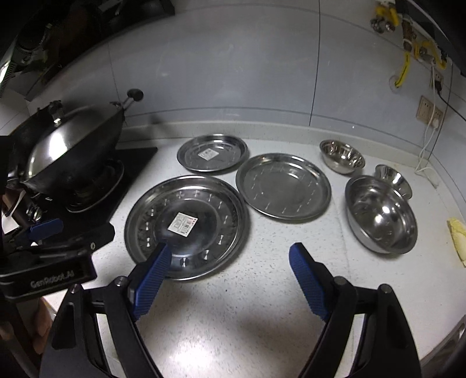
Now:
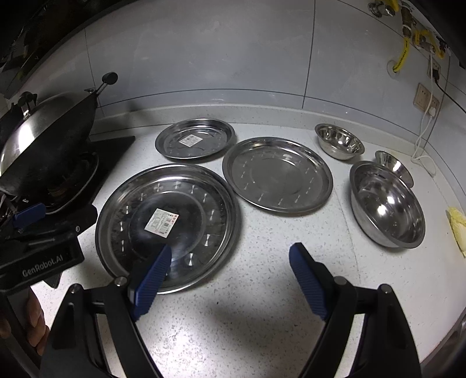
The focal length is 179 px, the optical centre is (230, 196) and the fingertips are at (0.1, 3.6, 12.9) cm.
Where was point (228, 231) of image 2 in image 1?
[238, 233]
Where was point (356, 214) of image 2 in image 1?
[350, 223]
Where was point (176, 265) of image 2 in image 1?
[193, 259]
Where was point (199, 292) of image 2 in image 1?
[212, 280]
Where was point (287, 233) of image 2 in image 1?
[288, 237]
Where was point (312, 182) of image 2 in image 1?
[313, 194]
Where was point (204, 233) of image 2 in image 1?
[218, 234]
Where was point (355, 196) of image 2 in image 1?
[348, 207]
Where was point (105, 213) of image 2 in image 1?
[133, 214]
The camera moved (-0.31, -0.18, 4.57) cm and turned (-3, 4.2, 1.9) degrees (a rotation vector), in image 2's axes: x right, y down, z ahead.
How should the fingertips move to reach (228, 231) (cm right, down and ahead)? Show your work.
In image 1: (238, 233)
Lens distortion: small
Without the rotation = (238, 233) rotated by (3, -4.2, -1.9) degrees = (226, 223)
Parallax in y = 223 - 231 = -8 px, too small to triangulate
Depth ≈ 20.1 cm
Right of the camera = (x - centre x) · depth / focal length = (228 - 230) · 20.1 / 179 = -0.2 cm
Down from the camera = (y - centre y) · depth / focal length = (231 - 196) · 20.1 / 179 = 3.9 cm
From the fingertips = (right, down, depth) - fingertips = (-0.2, 3.9, 20.1) - (0.1, 3.6, 12.9) = (-0.3, 0.3, 7.2) cm
If I closed now, would that point be between the fingertips? no
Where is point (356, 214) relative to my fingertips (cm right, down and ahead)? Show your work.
In image 1: (350, 223)
Lens distortion: noticeable, but triangulation still works here
Without the rotation = (350, 223) rotated by (3, -4.2, -1.9) degrees = (332, 209)
Parallax in x = 332 - 356 = -24 px
Pixels from centre = 332 - 230 = 102 px
Depth = (focal length · move right - pixels from centre · move ahead) / parallax = (179 · (-0.31) - 102 · 4.57) / (-24) = (-55.49 - 466.14) / (-24) = -521.63 / (-24) = 21.7 cm
Right of the camera ≈ 18.5 cm
Down from the camera ≈ 2.8 cm
From the fingertips = (right, down, depth) - fingertips = (18.5, 2.8, 21.7) - (0.1, 3.6, 12.9) = (18.4, -0.8, 8.8) cm
If I closed now, would that point be between the fingertips? no
